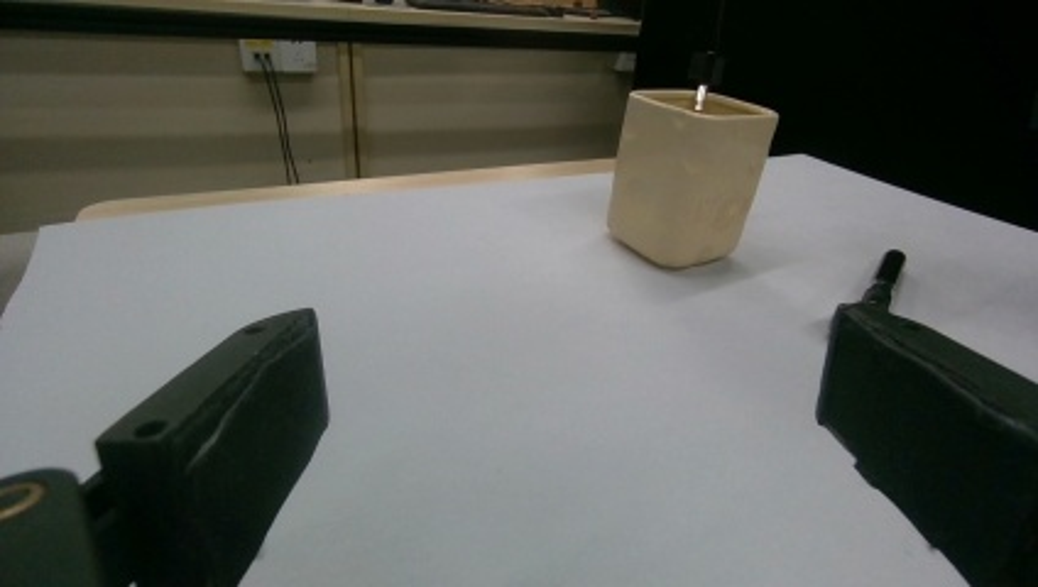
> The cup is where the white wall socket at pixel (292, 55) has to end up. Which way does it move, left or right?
right
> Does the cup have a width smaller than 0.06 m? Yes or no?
no
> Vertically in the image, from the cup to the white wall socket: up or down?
up
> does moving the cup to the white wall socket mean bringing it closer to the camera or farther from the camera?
farther
